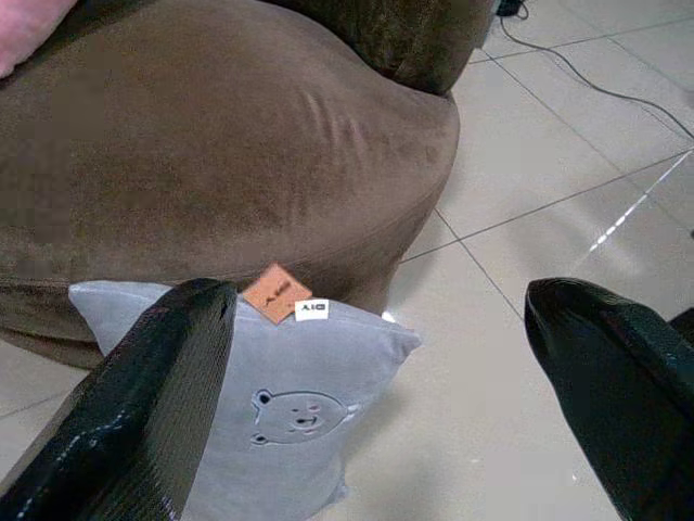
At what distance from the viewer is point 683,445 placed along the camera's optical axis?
0.061 metres

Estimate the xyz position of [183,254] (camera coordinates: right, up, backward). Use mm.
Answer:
(-142, 2, -394)

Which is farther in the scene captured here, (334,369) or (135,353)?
(334,369)

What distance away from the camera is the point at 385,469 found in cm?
64.6

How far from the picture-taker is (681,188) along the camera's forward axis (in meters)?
1.082

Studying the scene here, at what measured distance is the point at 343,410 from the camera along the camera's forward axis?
0.372 m

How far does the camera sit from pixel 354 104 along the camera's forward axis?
0.518 m

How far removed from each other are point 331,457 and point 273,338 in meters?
0.158

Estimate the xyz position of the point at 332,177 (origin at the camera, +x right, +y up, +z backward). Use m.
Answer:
(-0.011, 0.081, -0.453)

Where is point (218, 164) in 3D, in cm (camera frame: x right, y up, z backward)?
(-12.1, 8.9, -42.8)

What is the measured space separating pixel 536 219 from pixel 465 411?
47.9 centimetres

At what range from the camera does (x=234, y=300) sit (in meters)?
0.105

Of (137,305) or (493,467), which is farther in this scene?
(493,467)

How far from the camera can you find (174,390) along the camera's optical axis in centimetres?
6.7

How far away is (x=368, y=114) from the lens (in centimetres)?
51.4

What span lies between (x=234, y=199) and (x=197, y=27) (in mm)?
290

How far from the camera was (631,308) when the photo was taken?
75mm

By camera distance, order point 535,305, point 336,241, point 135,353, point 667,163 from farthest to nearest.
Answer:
point 667,163, point 336,241, point 535,305, point 135,353

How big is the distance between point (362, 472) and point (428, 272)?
381 mm

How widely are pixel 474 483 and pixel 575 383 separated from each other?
66.0cm

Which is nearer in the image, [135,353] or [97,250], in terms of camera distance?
[135,353]

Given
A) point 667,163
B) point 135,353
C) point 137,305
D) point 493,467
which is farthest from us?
point 667,163

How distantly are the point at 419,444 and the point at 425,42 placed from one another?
56.4cm
